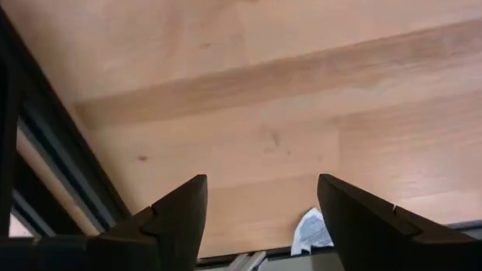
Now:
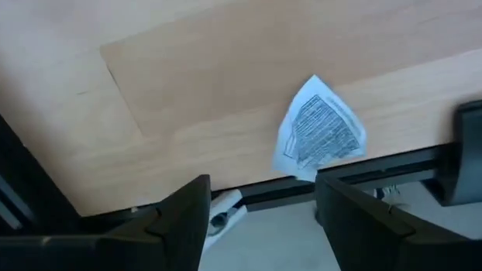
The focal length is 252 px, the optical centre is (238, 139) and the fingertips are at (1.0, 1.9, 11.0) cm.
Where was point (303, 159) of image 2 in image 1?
[303, 240]
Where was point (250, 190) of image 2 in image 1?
[271, 252]
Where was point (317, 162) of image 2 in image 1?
[311, 243]
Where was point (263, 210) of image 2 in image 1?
[278, 261]
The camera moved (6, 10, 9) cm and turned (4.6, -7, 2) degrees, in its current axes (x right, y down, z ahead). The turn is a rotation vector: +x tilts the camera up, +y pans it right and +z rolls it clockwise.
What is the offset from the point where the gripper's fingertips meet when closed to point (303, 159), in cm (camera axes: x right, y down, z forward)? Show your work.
Same point in image 1: (303, 240)
Lens distortion: small
Corrected for the turn = (303, 240) rotated by (-4.6, 7, -2) degrees = (344, 266)
Shift in y = 266 - 159 = 107 px
Pixels from centre = 266 - 139 = 127 px
Depth = (focal length * move down - pixels from centre * move ahead) / shift = (252 * 10 - 127 * 9) / 107 = (2520 - 1143) / 107 = 1377 / 107 = 12.9 cm
Right of the camera = (x - centre x) * depth / focal length = (303 - 238) * 12.9 / 252 = 3.3 cm
Down from the camera = (y - centre y) * depth / focal length = (159 - 139) * 12.9 / 252 = 1.0 cm
From the fingertips = (right, down, depth) - fingertips = (3.3, 1.0, 12.9) - (1.0, 1.9, 11.0) = (2.3, -0.9, 1.9) cm
Between the fingers? no
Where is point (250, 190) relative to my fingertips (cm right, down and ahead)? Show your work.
Same point in image 1: (271, 252)
Lens distortion: small
Corrected for the turn = (271, 252) rotated by (-4.6, 7, -2) degrees = (310, 279)
Shift in y = 279 - 190 = 89 px
Pixels from centre = 279 - 139 = 140 px
Depth = (focal length * move down - pixels from centre * move ahead) / shift = (252 * 10 - 140 * 9) / 89 = (2520 - 1260) / 89 = 1260 / 89 = 14.2 cm
Right of the camera = (x - centre x) * depth / focal length = (250 - 238) * 14.2 / 252 = 0.7 cm
Down from the camera = (y - centre y) * depth / focal length = (190 - 139) * 14.2 / 252 = 2.9 cm
From the fingertips = (right, down, depth) - fingertips = (0.7, 2.9, 14.2) - (1.0, 1.9, 11.0) = (-0.3, 1.0, 3.2) cm
Between the fingers? no
